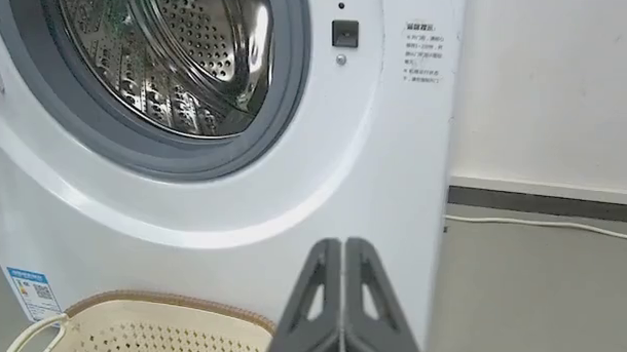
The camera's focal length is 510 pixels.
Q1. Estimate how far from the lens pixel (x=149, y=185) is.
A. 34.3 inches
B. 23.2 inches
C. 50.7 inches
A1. B. 23.2 inches

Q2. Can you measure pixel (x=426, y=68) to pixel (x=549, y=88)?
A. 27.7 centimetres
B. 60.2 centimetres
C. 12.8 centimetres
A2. B. 60.2 centimetres

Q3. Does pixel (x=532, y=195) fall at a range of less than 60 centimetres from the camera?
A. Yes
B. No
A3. B. No

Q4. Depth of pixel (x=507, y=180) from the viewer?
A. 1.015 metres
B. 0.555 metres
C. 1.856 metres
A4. A. 1.015 metres

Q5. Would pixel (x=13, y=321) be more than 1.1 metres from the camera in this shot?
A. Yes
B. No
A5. B. No

